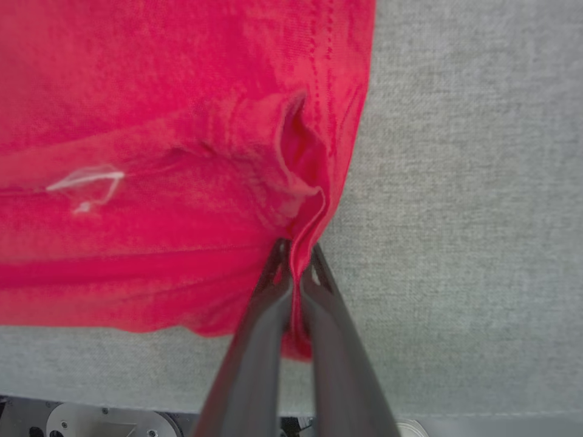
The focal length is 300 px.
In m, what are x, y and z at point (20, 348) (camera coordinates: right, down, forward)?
(-0.111, 0.053, 0.115)

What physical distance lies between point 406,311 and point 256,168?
6.9 cm

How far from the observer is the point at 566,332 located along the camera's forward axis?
103 millimetres

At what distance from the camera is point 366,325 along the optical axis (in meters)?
0.104

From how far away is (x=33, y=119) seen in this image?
0.094m

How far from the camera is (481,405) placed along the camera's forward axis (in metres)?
0.111

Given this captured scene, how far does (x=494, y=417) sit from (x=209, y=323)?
114 mm

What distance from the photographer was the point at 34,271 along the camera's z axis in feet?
0.346

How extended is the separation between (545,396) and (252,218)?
0.127 metres

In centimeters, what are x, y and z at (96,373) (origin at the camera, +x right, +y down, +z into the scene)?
(-7.8, 6.2, 11.5)

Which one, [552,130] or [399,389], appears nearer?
[552,130]

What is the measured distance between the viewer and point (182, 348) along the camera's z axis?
110mm

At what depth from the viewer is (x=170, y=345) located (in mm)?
110

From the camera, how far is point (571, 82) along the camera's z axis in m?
0.087

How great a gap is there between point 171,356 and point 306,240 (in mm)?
70

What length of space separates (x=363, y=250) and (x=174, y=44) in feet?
0.285

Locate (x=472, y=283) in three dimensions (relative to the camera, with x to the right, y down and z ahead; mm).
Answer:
(60, 22, 99)

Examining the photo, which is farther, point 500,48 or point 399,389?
point 399,389

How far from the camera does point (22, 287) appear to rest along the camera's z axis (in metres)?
0.107

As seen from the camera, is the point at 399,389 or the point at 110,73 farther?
the point at 399,389

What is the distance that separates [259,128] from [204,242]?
42mm
